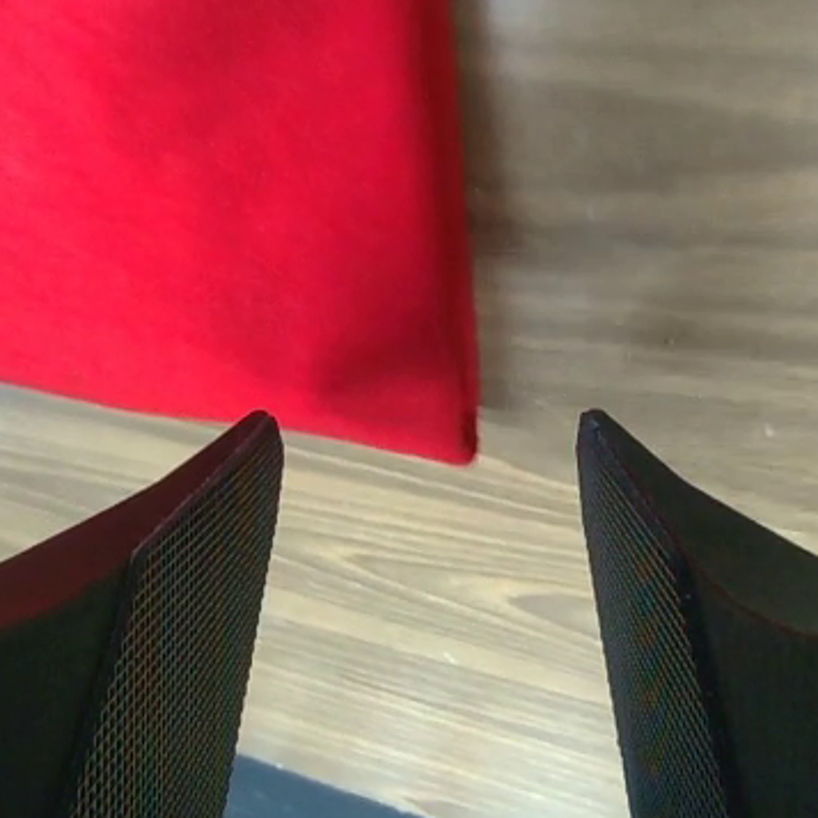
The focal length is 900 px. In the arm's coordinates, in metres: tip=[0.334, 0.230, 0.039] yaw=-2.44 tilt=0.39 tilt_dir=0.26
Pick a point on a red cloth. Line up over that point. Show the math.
Red cloth: at (90, 122)
Going straight down, the gripper lands at: (450, 380)
Error right in the image ≈ -0.059 m
Error up in the image ≈ 0.042 m
Image right, in the arm's axes = (cos(yaw), sin(yaw)) = (cos(-2.44), sin(-2.44)) = (-0.764, -0.645)
Image up, in the arm's axes = (-sin(yaw), cos(yaw)) = (0.645, -0.764)
Move = error right · image right + error up · image up = -0.059 · (-0.764, -0.645) + 0.042 · (0.645, -0.764) = (0.072, 0.006) m
Goal = tip + move = (0.334, 0.230) + (0.072, 0.006) = (0.406, 0.236) m
Distance to move = √(0.072² + 0.006²) = 0.072 m
Lined up before moving (within 0.02 m)? 0.072 ≥ 0.02, so no
